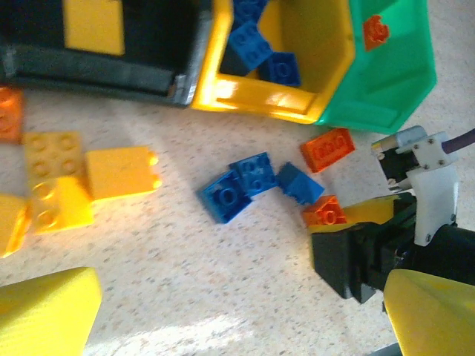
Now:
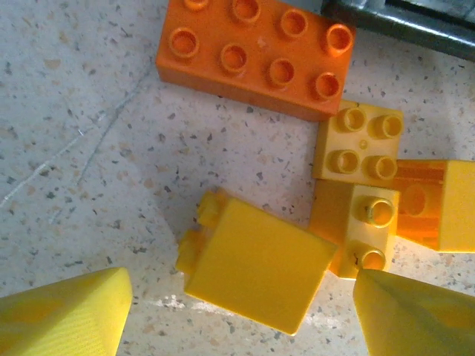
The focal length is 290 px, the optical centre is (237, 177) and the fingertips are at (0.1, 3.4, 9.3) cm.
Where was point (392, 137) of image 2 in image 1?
[74, 147]
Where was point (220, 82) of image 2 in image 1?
out of view
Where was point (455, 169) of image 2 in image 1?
[92, 156]
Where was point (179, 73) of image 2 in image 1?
out of view
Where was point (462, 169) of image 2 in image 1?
[96, 155]
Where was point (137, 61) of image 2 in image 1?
out of view
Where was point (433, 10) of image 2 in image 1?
[43, 74]
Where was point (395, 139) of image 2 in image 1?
[76, 147]
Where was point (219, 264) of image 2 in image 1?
out of view
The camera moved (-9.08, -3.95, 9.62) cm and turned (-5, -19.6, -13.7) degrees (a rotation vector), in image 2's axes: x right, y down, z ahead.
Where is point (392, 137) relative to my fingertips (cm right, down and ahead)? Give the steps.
In image 1: (74, 147)
Lens distortion: small
Corrected for the turn = (74, 147) rotated by (5, 19.6, 13.7) degrees = (198, 103)
Parallax in x = 198 - 392 = -194 px
Pixels from centre = 198 - 237 = -39 px
Depth = (focal length * move right - pixels from centre * move ahead) / parallax = (290 * (-9.08) - (-39) * 9.62) / (-194) = (-2633.2 - (-375.18)) / (-194) = -2258.02 / (-194) = 11.6 cm
Right of the camera = (x - centre x) * depth / focal length = (392 - 237) * 11.6 / 290 = 6.2 cm
Down from the camera = (y - centre y) * depth / focal length = (137 - 177) * 11.6 / 290 = -1.6 cm
From the fingertips = (right, down, depth) - fingertips = (6.2, -1.6, 11.6) - (0.1, 3.4, 9.3) = (6.1, -5.0, 2.3) cm
If I closed now, would that point be between the fingertips? no
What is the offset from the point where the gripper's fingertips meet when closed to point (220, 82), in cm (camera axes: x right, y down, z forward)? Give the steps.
In image 1: out of view, so can't triangulate
Depth: about 9.5 cm
Right of the camera = (x - centre x) * depth / focal length = (220 - 237) * 9.5 / 290 = -0.6 cm
Down from the camera = (y - centre y) * depth / focal length = (82 - 177) * 9.5 / 290 = -3.1 cm
From the fingertips = (right, down, depth) - fingertips = (-0.6, -3.1, 9.5) - (0.1, 3.4, 9.3) = (-0.7, -6.5, 0.2) cm
If I closed now, would that point be between the fingertips? no
